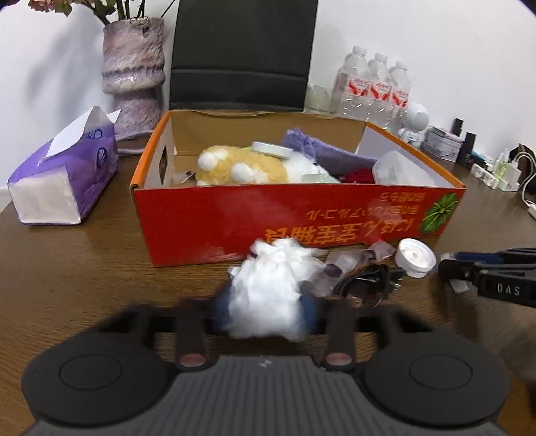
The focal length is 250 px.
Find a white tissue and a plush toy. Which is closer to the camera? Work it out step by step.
White tissue: pixel (265, 306), depth: about 13.2 cm
Plush toy: pixel (222, 164), depth: about 22.7 cm
Depths: 13.2 < 22.7
Closer to the camera: white tissue
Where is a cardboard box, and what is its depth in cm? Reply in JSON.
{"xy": [188, 223], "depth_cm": 16.1}
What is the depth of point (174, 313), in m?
0.087
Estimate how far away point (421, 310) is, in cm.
16.9
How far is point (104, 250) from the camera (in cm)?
18.6
